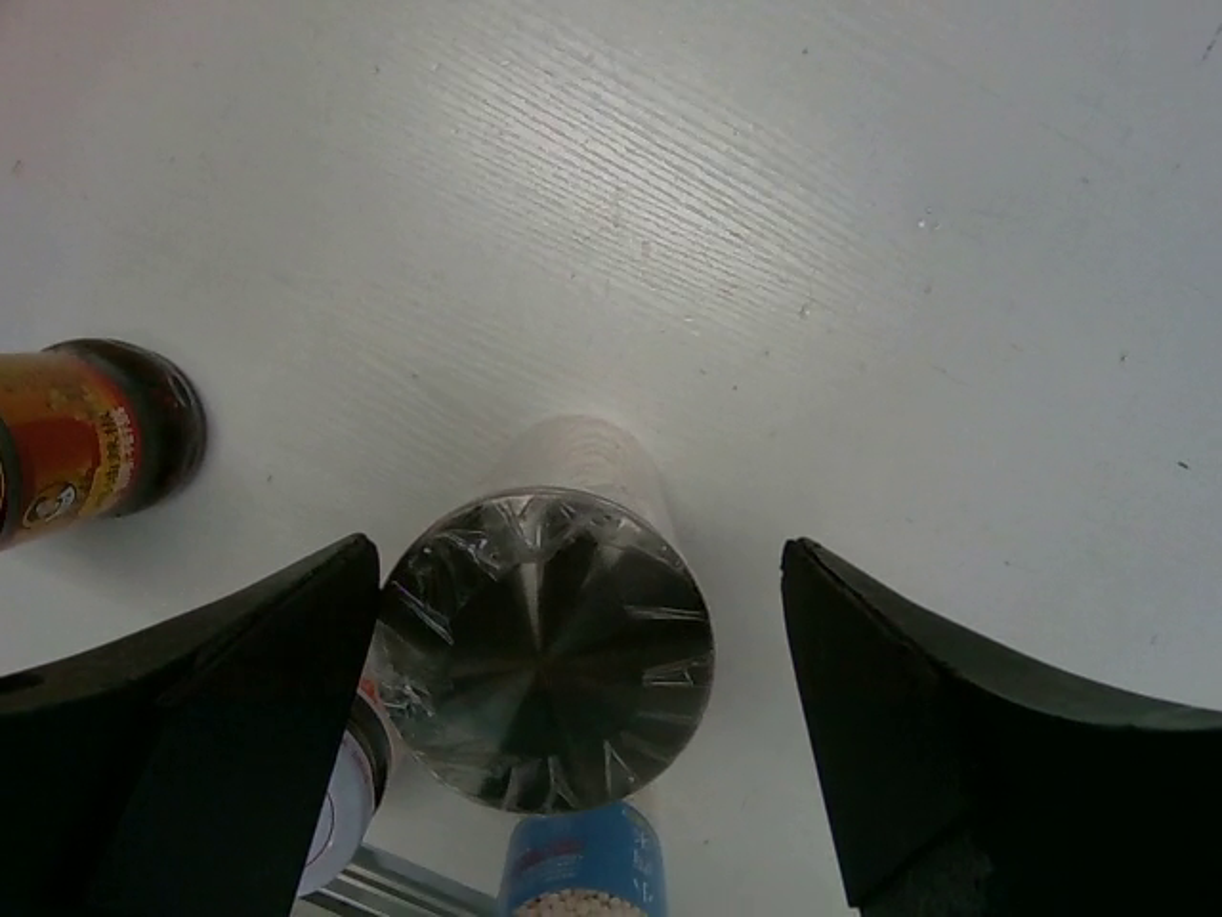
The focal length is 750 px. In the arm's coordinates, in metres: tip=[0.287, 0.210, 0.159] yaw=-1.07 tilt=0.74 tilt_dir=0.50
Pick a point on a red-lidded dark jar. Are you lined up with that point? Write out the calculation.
Red-lidded dark jar: pixel (104, 428)
Where the gripper would land if lowered straight down: (580, 553)
Error right in the picture: about -0.153 m
Error up in the picture: about 0.016 m
Picture right, in the arm's axes = (cos(yaw), sin(yaw)) = (cos(-1.07), sin(-1.07)) = (0.480, -0.877)
Picture up, in the arm's axes = (-sin(yaw), cos(yaw)) = (0.877, 0.480)
Move = error right * picture right + error up * picture up = -0.153 * (0.480, -0.877) + 0.016 * (0.877, 0.480) = (-0.059, 0.142) m
New position = tip + move = (0.287, 0.210) + (-0.059, 0.142) = (0.228, 0.352) m
Distance to move = sqrt((-0.059)^2 + 0.142^2) = 0.154 m
Lined up (within 0.02 m)? 0.154 >= 0.02, so no
